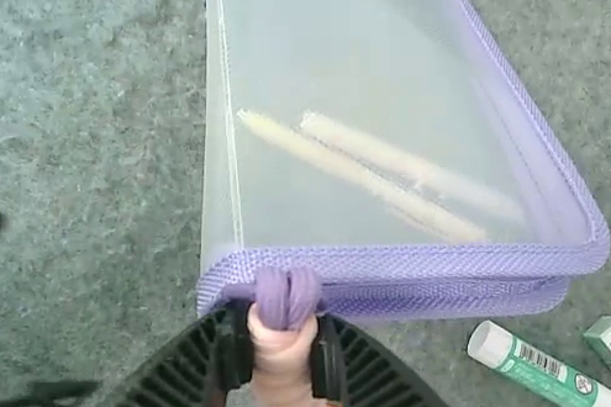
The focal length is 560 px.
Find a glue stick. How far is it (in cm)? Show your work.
Location: (495, 345)
Endpoints: (542, 396), (561, 363)
Span in pixels = sqrt((561 - 542)^2 + (396 - 363)^2) = 38 px
Actual span ≈ 1.8 cm
Distance = focal length * actual span / span in pixels = 560 * 1.8 / 38 = 26.5 cm
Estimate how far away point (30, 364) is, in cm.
26.3
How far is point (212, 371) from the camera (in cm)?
10.5
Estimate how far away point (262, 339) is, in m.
0.117
